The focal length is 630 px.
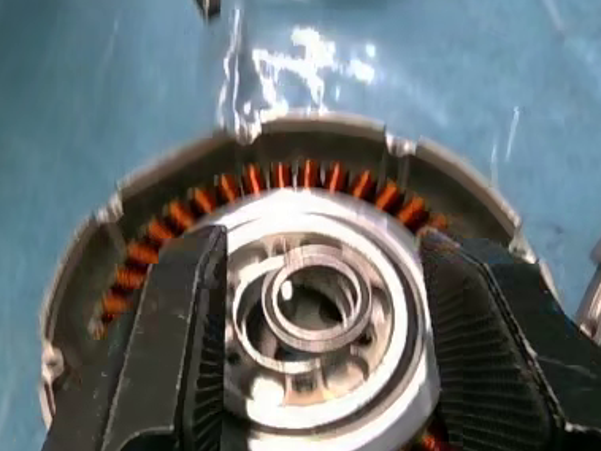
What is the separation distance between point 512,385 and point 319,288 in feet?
0.191

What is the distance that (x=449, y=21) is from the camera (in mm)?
217

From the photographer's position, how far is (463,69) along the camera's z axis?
20.3cm

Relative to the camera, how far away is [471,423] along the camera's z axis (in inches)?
3.24

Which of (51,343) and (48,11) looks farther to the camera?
(48,11)

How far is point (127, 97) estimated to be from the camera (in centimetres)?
20.2

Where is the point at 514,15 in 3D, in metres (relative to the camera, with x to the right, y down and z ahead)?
(0.073, -0.072, 0.217)

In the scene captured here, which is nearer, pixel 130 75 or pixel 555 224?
pixel 555 224

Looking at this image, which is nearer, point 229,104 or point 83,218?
point 83,218

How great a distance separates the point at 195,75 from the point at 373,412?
13.4 centimetres

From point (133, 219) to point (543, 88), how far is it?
0.139m

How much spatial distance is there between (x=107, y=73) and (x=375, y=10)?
9.6 centimetres

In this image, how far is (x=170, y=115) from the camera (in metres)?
0.197

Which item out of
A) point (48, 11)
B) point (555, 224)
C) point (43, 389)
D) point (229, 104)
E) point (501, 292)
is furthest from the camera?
point (48, 11)

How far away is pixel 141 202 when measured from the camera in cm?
11.9

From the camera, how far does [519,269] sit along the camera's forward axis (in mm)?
81

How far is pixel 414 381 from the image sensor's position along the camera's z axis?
0.364ft

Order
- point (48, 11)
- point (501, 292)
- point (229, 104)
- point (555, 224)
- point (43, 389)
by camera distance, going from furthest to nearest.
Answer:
point (48, 11), point (229, 104), point (555, 224), point (43, 389), point (501, 292)

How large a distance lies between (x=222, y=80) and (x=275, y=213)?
92mm

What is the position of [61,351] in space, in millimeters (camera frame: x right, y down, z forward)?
(-42, 22, 109)

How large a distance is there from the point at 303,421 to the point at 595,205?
0.108m

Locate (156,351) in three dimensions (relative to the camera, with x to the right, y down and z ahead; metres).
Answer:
(-0.015, 0.013, 0.067)

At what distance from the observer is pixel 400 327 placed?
11.5 cm
